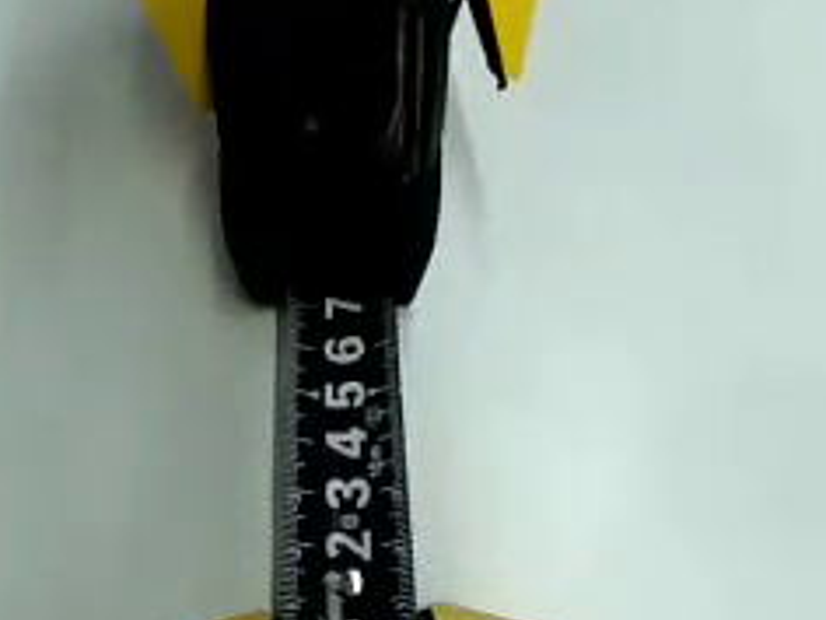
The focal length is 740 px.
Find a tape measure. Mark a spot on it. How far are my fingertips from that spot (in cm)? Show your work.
Where the fingertips would meet: at (381, 604), depth ~ 12.5 cm
Tape measure: at (341, 453), depth ~ 12.9 cm
Forward = object depth - fingertip depth = 12.9 - 12.5 = 0.4 cm
Right of the fingertips ~ -0.7 cm
Down from the fingertips ~ -2.8 cm
Total distance = sqrt(forward**2 + right**2 + down**2) = sqrt(0.4**2 + (-0.7)**2 + (-2.8)**2) = 2.9 cm
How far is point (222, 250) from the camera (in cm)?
17.8
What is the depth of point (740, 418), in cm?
14.4
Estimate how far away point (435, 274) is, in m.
0.171
